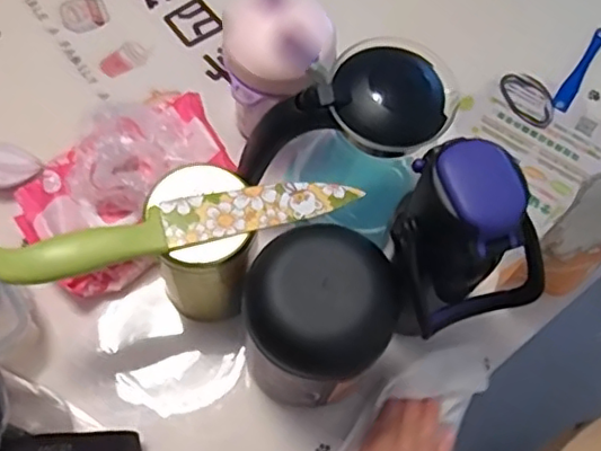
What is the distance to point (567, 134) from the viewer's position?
708mm

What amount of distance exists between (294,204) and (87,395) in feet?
0.829

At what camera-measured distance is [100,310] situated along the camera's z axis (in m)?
0.605

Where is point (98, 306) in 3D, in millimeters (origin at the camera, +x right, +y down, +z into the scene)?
(-177, 71, 606)

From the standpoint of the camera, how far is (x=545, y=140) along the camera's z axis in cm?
70.6

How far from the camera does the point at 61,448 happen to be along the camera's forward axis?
1.533 feet

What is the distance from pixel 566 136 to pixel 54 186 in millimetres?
500

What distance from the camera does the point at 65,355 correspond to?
0.590 meters

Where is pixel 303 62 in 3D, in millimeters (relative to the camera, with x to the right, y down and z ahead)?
(3, -130, 548)

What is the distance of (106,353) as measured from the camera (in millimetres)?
598

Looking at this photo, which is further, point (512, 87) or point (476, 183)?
point (512, 87)

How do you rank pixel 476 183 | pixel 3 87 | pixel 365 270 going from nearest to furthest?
pixel 476 183
pixel 365 270
pixel 3 87

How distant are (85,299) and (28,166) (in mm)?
140

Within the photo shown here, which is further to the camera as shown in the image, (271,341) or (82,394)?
(82,394)

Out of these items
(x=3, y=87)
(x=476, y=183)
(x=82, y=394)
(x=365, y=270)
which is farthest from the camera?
(x=3, y=87)

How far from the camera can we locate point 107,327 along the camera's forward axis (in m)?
0.602

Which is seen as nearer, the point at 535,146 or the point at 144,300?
the point at 144,300

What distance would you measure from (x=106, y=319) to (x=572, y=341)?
1109mm

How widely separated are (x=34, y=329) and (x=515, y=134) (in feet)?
1.636

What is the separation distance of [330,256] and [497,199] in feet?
0.387

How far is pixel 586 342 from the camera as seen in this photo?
142.1 centimetres

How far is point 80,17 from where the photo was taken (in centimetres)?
73.7

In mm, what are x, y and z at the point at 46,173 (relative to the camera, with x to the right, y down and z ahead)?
(-215, -44, 585)
